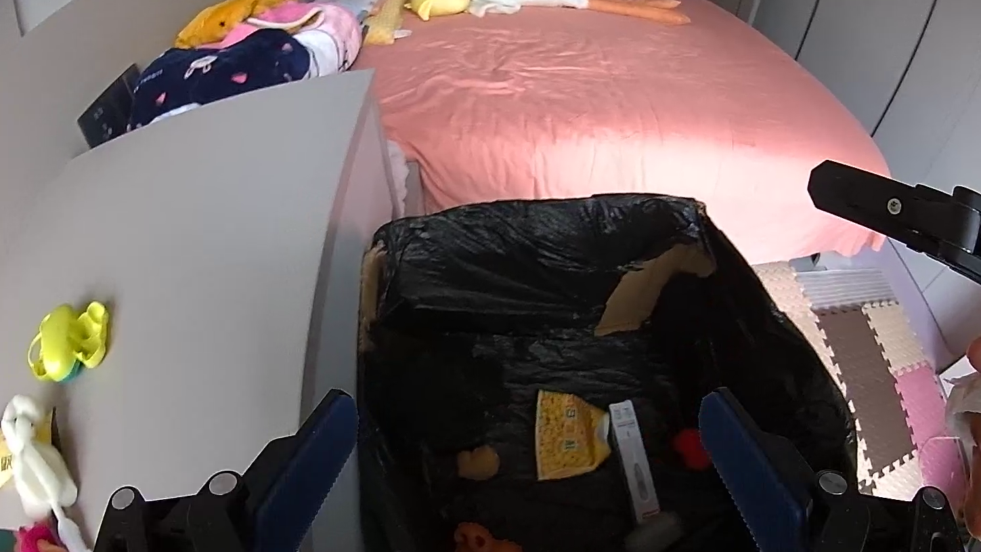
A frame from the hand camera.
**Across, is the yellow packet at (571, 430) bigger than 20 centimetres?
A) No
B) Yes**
A

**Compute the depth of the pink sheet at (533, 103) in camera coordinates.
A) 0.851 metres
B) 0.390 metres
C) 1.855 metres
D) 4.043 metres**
A

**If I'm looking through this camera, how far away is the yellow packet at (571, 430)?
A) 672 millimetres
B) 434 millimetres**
B

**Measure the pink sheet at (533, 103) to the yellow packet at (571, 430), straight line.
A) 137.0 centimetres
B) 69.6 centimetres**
B

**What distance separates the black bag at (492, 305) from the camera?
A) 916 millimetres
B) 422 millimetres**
B

